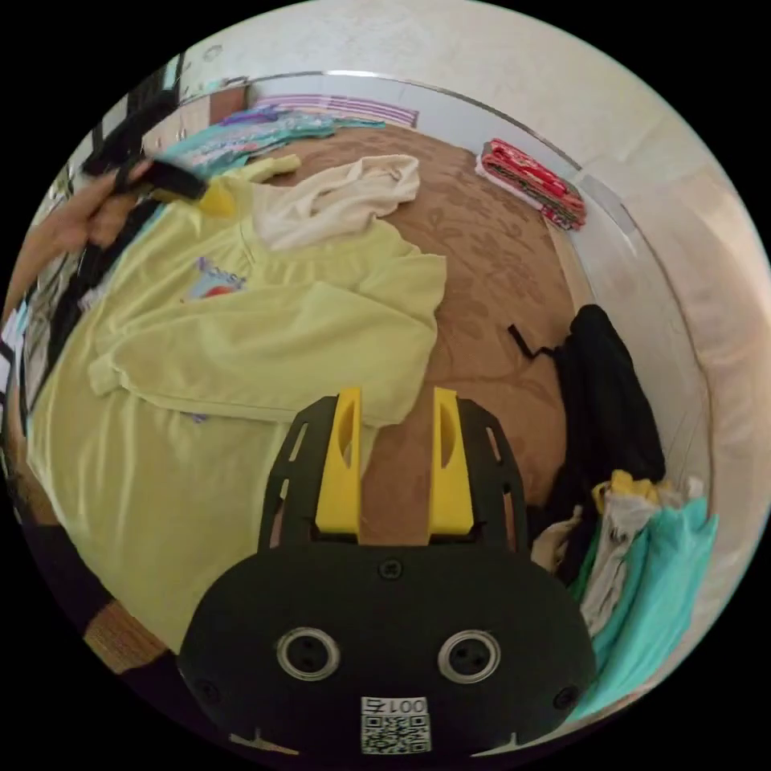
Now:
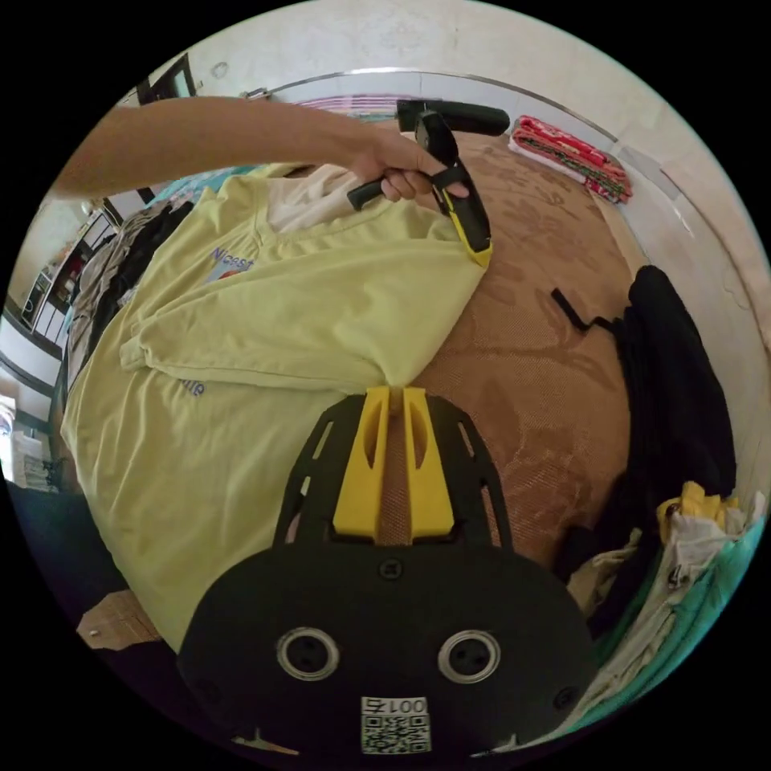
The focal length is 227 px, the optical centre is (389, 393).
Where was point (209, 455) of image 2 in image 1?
[225, 482]
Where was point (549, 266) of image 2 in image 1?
[507, 302]
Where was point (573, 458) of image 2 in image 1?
[526, 458]
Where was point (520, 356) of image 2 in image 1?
[485, 382]
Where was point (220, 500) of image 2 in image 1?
[244, 524]
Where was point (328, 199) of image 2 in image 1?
[320, 219]
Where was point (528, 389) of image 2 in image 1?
[491, 408]
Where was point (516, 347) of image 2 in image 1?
[482, 375]
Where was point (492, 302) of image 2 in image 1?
[464, 337]
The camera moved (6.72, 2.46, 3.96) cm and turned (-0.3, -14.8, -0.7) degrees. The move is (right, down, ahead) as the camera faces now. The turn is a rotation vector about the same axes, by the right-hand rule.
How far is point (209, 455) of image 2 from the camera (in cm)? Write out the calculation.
Match in image 1: (225, 482)
Lens distortion: too large to triangulate
Estimated depth ≈ 18.2 cm
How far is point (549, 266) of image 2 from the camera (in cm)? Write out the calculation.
Match in image 1: (507, 302)
Lens distortion: too large to triangulate
Estimated depth ≈ 26.2 cm
